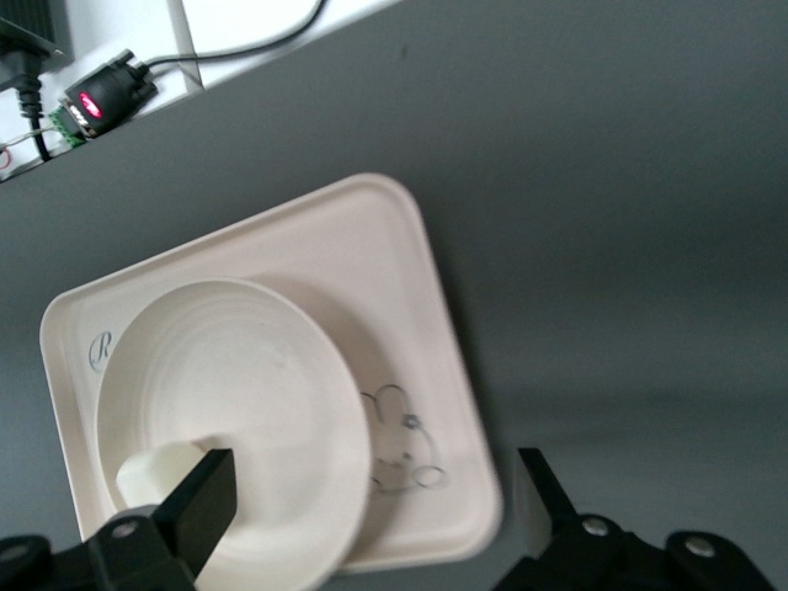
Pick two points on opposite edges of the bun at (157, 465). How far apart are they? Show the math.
Real span ≈ 5.2 cm
Edges: (124, 499), (181, 443)
Span in the image = sqrt((181 - 124)^2 + (499 - 443)^2) = 80 px
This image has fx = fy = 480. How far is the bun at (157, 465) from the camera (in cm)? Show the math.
Depth = focal length * real span / span in the image = 480 * 5.2 / 80 = 31.2 cm
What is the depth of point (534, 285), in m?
0.26
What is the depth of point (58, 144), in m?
0.37
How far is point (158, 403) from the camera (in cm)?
33.7
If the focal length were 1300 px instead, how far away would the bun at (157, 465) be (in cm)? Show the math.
Depth = focal length * real span / span in the image = 1300 * 5.2 / 80 = 84.5 cm
